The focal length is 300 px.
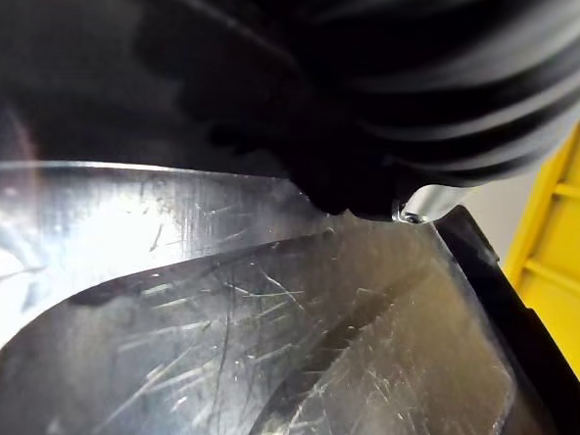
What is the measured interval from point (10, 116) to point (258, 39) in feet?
0.221

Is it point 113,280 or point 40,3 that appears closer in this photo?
point 40,3

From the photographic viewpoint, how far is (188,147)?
0.275 feet

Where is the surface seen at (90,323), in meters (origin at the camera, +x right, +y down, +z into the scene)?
(-0.058, 0.031, 0.088)

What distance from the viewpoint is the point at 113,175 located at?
9.4cm

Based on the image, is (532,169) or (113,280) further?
(113,280)

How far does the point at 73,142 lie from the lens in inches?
3.49

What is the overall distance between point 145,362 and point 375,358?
0.187 ft

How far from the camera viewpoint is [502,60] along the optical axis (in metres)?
0.062

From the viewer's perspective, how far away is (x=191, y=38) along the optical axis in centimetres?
8.2

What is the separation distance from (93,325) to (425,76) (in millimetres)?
113

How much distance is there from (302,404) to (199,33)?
9.6cm

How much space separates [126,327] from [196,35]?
8.7 centimetres

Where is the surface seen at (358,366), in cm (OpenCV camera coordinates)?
(1.7, 3.8, 7.4)

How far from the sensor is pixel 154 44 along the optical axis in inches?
3.13

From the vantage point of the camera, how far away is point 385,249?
116 mm

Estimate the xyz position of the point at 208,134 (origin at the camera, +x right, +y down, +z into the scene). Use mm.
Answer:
(-22, -22, 80)

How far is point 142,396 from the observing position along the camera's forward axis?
0.051 m

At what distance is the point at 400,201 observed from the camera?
82mm

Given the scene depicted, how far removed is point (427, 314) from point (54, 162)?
131 mm
